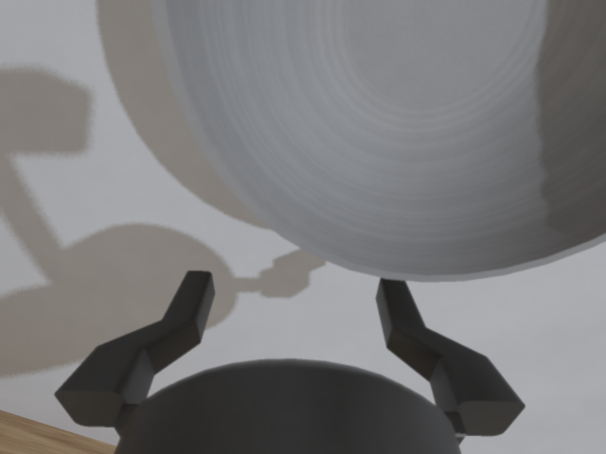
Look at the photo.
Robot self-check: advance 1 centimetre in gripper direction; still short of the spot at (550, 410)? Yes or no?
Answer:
Yes.
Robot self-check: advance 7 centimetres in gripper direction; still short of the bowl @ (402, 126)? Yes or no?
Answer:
No.
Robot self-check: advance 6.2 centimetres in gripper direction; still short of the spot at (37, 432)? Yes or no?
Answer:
No.
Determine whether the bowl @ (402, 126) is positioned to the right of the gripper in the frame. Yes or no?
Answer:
Yes.
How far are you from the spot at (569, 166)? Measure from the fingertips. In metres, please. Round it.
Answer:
0.10 metres.
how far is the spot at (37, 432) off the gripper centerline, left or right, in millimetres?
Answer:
Left by 211 millimetres.
